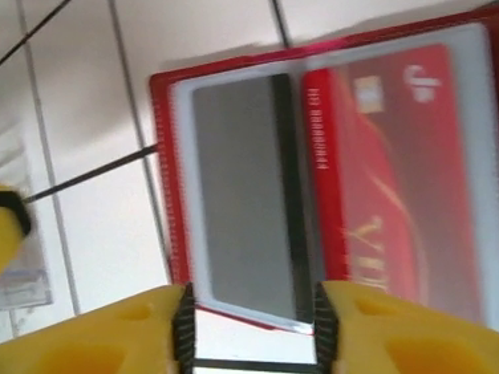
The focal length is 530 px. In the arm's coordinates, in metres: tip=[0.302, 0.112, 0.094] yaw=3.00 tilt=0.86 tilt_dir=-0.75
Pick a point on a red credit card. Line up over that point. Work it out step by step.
Red credit card: at (394, 125)
Where the gripper would land: (434, 235)
Error right in the picture ≈ -0.011 m
Error up in the picture ≈ 0.031 m
Picture right, in the arm's axes = (cos(yaw), sin(yaw)) = (cos(3.00), sin(3.00)) = (-0.990, 0.141)
Picture up, in the arm's axes = (-sin(yaw), cos(yaw)) = (-0.141, -0.990)
Move = error right · picture right + error up · picture up = -0.011 · (-0.990, 0.141) + 0.031 · (-0.141, -0.990) = (0.007, -0.032) m
Goal = tip + move = (0.302, 0.112) + (0.007, -0.032) = (0.309, 0.080) m
Distance to move = √(0.007² + (-0.032)²) = 0.033 m
Lined up before moving (within 0.02 m)? 0.033 ≥ 0.02, so no
